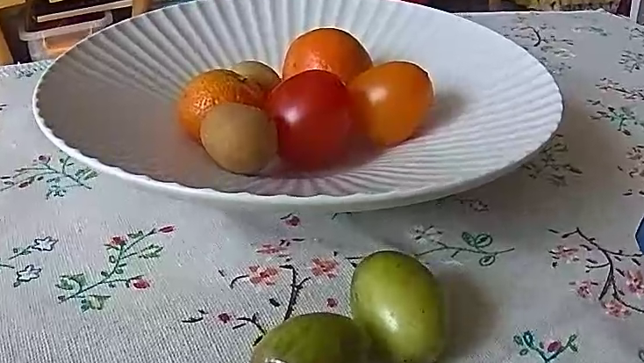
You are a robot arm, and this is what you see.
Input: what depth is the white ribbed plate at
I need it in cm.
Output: 25.4 cm from the camera.
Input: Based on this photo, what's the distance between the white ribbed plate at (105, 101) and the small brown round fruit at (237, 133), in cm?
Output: 6.5 cm
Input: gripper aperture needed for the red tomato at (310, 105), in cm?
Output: 2.9 cm or so.
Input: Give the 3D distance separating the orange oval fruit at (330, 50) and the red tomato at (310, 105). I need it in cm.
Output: They're about 4.3 cm apart.
